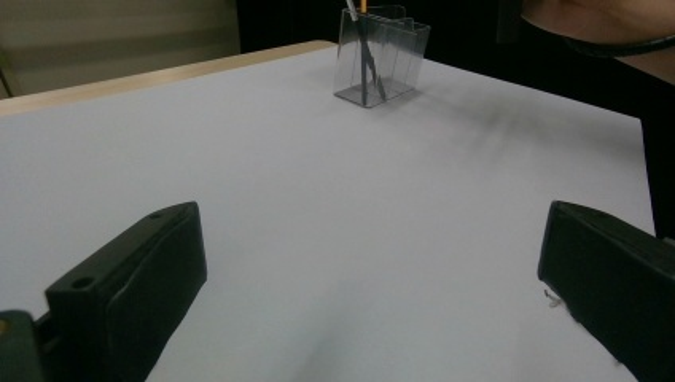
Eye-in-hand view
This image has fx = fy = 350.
**So how far is the holder located at (379,66) from the spot at pixel (91,234) (inches)?**
roughly 12.7 inches

**So how far is the spot at pixel (290,319) from the spot at pixel (77,166) (inches)?**
roughly 8.2 inches

**So how far is the spot at pixel (304,62) from the spot at pixel (222,198) (inches)?**
roughly 14.0 inches

**So how far is the spot at pixel (298,234) from the spot at pixel (623,237) (inches)?**
roughly 7.3 inches

**From the camera, how far is the spot at pixel (298,234) (inches)?**
roughly 9.1 inches

**Roughly how much farther back than the spot at pixel (91,234) is the spot at pixel (304,62) (inches)?**
roughly 13.1 inches

**Estimate depth: the holder located at (379,66). Answer in inches.**
roughly 15.7 inches

**How much more depth does the spot at pixel (222,198) have than the spot at pixel (623,237) (inches)?**
roughly 7.2 inches

